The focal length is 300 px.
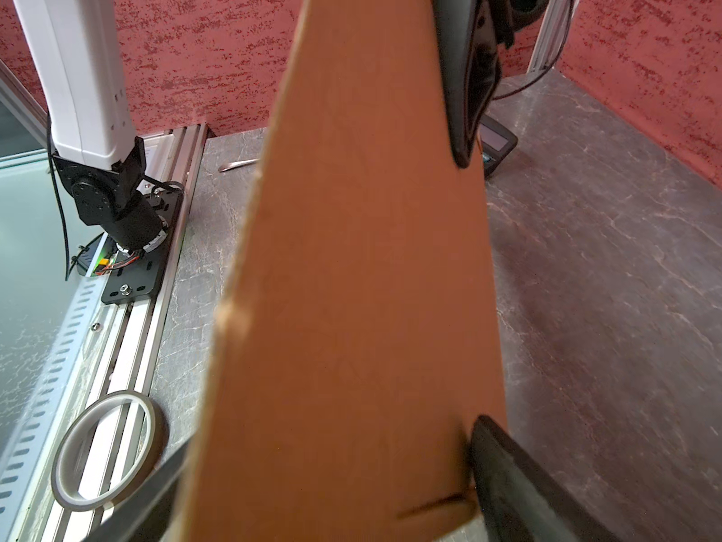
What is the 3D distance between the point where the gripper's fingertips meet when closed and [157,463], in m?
0.278

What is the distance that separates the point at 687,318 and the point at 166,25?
2.629 feet

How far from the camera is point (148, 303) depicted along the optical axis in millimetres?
369

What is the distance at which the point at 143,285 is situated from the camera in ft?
1.225

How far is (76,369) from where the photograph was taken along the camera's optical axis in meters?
0.325

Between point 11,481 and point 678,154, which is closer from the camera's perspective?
point 11,481

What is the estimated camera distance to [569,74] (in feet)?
2.067

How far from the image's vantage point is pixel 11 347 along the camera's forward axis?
1.137ft

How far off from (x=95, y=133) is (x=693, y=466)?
1.824ft

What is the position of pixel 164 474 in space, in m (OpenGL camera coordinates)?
(-0.047, -0.045, -0.070)

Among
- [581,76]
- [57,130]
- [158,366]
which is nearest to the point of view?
[57,130]

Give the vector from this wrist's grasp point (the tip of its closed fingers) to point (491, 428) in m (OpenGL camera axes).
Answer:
(0.044, 0.006, 0.006)

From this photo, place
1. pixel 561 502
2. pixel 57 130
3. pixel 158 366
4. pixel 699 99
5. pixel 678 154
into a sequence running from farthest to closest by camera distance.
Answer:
pixel 678 154, pixel 699 99, pixel 158 366, pixel 57 130, pixel 561 502

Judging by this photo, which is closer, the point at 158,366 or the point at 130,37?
the point at 158,366

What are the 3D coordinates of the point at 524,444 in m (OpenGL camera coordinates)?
(0.136, -0.135, -0.267)

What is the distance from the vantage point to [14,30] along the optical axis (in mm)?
451

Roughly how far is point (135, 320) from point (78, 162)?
0.175m

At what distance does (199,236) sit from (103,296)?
13.6cm

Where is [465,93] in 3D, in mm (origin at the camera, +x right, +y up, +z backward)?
(49, 79, -147)

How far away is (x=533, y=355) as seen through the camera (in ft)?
1.010

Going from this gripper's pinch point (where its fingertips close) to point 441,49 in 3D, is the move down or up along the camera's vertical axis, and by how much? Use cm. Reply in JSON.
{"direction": "up", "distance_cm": 14.8}

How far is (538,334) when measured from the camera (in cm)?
31.9

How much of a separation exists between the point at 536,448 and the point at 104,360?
44.6cm

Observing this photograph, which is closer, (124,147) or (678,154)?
(124,147)

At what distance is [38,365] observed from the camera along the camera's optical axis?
0.332 metres

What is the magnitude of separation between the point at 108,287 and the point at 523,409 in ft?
1.614

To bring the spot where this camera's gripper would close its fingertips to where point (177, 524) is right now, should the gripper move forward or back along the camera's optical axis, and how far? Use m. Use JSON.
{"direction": "back", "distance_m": 0.069}
